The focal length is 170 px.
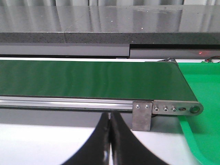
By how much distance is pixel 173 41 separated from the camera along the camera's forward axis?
0.548 m

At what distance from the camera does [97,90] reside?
31.8cm

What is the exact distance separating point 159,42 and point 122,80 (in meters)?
0.278

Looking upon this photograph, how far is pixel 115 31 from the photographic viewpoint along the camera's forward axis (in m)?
0.563

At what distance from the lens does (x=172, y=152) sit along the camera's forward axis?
282 millimetres

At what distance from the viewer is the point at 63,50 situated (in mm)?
613

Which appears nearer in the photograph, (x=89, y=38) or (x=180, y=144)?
(x=180, y=144)

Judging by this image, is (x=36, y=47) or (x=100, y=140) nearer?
(x=100, y=140)

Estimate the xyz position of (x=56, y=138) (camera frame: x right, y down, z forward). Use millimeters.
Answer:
(-96, 109, 312)

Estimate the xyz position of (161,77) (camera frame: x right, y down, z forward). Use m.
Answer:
(0.110, -0.002, 0.352)

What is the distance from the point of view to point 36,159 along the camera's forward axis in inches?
10.87

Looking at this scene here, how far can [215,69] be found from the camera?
18.89 inches

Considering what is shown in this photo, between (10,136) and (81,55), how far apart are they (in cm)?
36.8

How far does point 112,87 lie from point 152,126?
0.108 m

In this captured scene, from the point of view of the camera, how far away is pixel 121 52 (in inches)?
23.68

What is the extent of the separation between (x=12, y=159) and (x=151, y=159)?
0.291m

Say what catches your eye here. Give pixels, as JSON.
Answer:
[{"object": "green tray", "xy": [202, 103]}]

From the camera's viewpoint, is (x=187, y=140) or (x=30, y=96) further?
(x=30, y=96)
